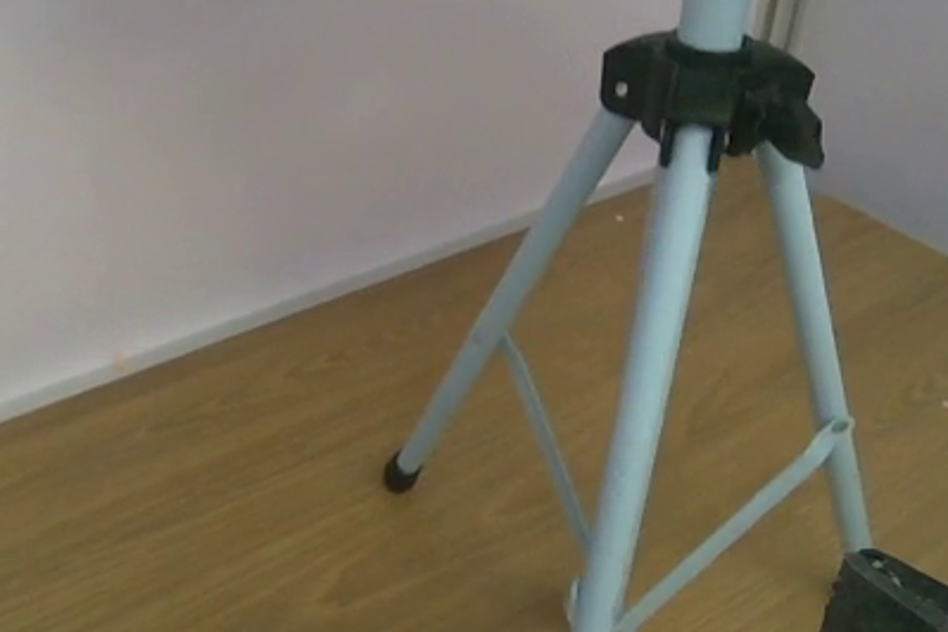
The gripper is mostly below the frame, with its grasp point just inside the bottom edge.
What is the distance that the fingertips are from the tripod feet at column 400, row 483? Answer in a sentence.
The Euclidean distance from the gripper fingertips to the tripod feet at column 400, row 483 is 44.4 centimetres.

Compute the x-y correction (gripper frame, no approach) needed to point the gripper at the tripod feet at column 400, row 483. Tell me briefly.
Go 1.5 centimetres right and 26.1 centimetres down.

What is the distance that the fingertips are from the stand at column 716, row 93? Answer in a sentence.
The Euclidean distance from the gripper fingertips to the stand at column 716, row 93 is 21.5 centimetres.

